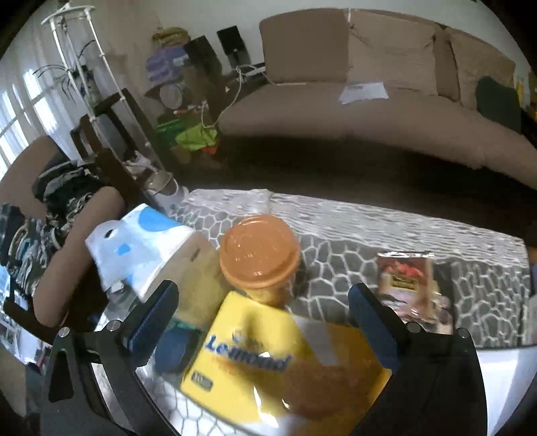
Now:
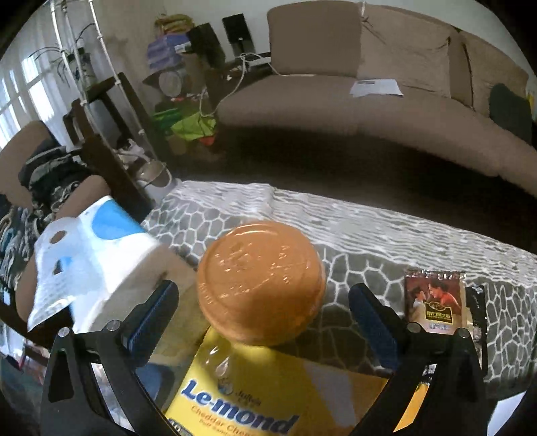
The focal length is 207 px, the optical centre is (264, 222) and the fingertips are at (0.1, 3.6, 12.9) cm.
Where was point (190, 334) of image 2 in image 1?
[211, 300]
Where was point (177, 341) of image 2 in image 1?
[203, 303]
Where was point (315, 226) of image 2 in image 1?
[304, 221]
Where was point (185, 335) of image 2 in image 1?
[206, 302]
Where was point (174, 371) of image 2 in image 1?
[199, 329]
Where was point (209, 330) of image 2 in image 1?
[227, 295]
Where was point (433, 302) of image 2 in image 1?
[399, 275]
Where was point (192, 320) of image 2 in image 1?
[212, 290]
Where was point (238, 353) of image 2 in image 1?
[247, 311]
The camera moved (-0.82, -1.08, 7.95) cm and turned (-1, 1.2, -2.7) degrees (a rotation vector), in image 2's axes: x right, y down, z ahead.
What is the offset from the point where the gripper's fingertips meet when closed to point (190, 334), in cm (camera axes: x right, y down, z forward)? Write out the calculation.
Same point in image 1: (211, 300)
Lens distortion: too large to triangulate
Depth ≈ 15.5 cm
Right of the camera ≈ -6.5 cm
Down from the camera ≈ 9.8 cm
Offset = (right, down, depth) - fingertips = (-6.5, 9.8, 15.5) - (0.1, 3.6, 12.9) = (-6.6, 6.2, 2.6) cm
Between the fingers? no
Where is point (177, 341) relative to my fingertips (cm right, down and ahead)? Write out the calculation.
Same point in image 1: (203, 303)
Lens distortion: too large to triangulate
Depth ≈ 14.3 cm
Right of the camera ≈ -7.3 cm
Down from the camera ≈ 10.0 cm
Offset = (right, down, depth) - fingertips = (-7.3, 10.0, 14.3) - (0.1, 3.6, 12.9) = (-7.4, 6.4, 1.4) cm
Between the fingers? no
